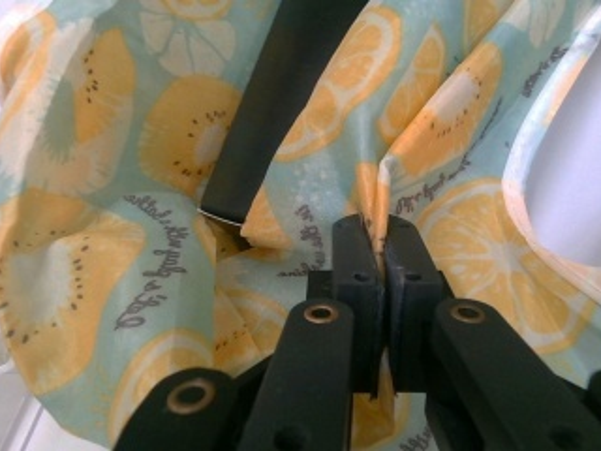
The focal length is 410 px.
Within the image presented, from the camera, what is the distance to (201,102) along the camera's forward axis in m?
0.146

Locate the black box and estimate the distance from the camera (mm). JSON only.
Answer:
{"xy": [282, 104], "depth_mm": 122}

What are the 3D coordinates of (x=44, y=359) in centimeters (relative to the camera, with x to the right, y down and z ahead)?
(-5.1, 2.7, 8.5)

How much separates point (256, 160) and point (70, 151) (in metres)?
0.045

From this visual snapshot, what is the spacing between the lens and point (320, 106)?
0.099 meters

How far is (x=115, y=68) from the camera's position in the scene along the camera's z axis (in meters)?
0.121

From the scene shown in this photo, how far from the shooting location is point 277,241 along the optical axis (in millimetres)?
108

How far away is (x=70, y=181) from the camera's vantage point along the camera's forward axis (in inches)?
3.75

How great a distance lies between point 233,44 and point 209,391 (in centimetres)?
12.0

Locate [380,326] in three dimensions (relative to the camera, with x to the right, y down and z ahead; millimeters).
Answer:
(16, 20, 81)

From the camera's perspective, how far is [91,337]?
84 mm

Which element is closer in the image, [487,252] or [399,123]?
[399,123]

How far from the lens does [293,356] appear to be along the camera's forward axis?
0.203ft

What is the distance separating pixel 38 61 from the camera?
0.092m

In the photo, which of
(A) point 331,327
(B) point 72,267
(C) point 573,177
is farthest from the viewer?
(C) point 573,177

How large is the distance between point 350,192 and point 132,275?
53mm
